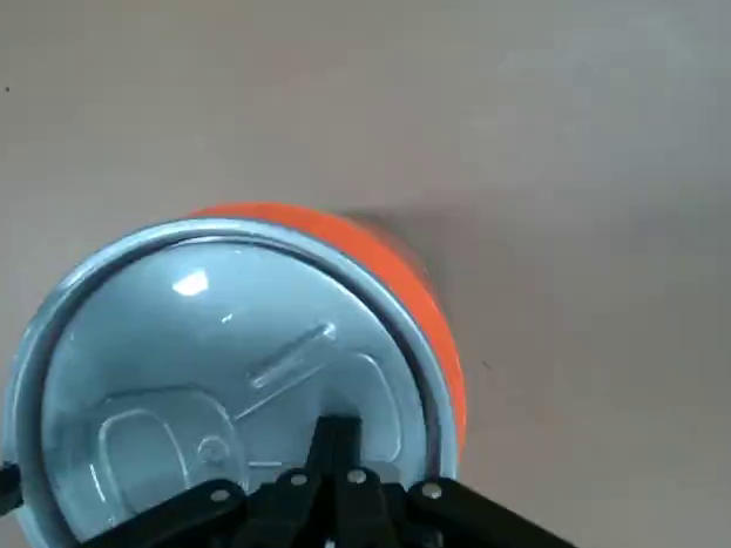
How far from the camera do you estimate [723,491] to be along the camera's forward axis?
341 millimetres

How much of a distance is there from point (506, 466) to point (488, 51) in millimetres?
318

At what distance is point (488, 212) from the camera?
13.42 inches

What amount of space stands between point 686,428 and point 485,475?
6.13 inches

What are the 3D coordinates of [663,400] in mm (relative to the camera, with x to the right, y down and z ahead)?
(226, 96, 340)

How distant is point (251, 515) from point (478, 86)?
0.323 metres

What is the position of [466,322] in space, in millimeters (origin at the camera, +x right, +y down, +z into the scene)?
(78, 37, 350)

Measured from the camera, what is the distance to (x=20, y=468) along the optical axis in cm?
16.6

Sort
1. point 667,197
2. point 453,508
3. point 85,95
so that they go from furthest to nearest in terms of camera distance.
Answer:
1. point 85,95
2. point 667,197
3. point 453,508

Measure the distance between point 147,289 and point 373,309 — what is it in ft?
0.255

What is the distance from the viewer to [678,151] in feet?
1.061

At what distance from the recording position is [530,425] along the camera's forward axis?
0.352m

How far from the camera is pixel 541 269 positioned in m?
0.341

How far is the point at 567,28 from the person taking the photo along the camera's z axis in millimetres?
324

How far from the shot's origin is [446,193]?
13.50 inches

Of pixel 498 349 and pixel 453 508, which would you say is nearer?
pixel 453 508

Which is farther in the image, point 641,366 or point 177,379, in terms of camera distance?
point 641,366

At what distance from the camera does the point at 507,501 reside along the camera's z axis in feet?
1.178

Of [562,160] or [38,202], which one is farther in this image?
[38,202]

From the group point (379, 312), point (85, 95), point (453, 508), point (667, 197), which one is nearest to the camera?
point (453, 508)

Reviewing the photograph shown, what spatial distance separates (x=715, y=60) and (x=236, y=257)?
36.2 cm

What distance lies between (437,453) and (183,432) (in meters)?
0.089

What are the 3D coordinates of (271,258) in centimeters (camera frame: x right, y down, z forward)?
(-3.0, -0.5, 14.7)
